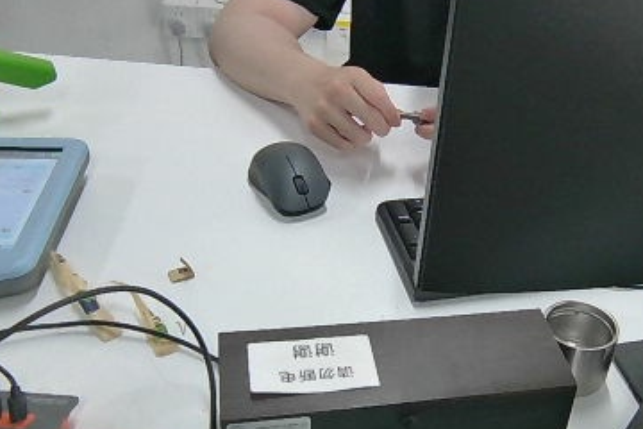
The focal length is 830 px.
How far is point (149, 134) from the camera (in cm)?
87.7
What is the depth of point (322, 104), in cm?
82.7
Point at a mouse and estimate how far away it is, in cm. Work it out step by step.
Position in the image: (284, 172)
Edges: (268, 199), (313, 154)
Size in the image = √((313 − 268)² + (199 − 154)²) = 64 px
Real size ≈ 6.4 cm
Distance from the camera = focal length × real size ÷ size in the image = 830 × 6.4 ÷ 64 = 83.0 cm
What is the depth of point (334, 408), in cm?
50.2
